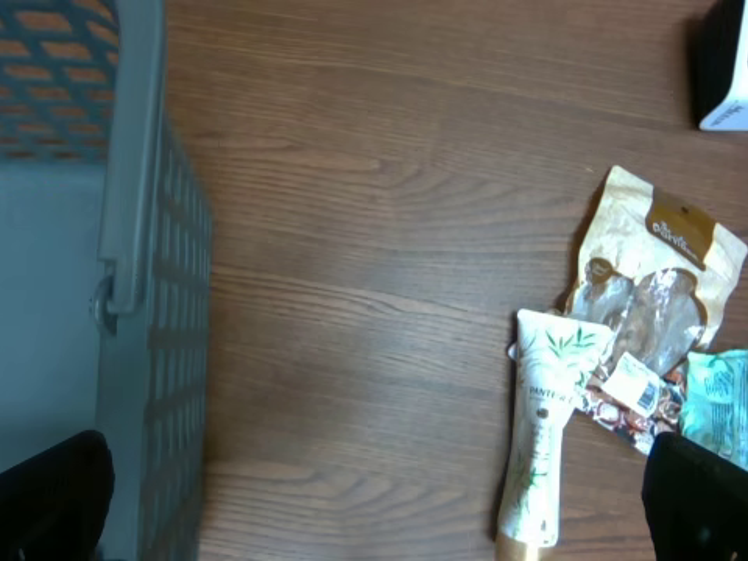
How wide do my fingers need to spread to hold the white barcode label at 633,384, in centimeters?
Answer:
About 5.0 centimeters
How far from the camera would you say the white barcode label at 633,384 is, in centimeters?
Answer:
About 44.4 centimeters
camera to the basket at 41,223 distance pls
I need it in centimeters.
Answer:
About 42.0 centimeters
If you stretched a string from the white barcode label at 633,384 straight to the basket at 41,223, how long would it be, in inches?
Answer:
About 20.7 inches
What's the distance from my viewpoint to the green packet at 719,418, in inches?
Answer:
About 17.3 inches
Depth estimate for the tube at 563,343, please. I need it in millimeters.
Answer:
About 442 millimeters
